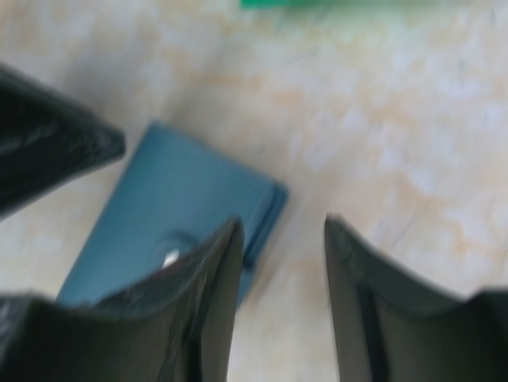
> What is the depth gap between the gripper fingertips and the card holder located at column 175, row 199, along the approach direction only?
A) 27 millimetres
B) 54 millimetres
A)
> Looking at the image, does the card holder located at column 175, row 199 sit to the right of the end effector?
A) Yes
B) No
B)
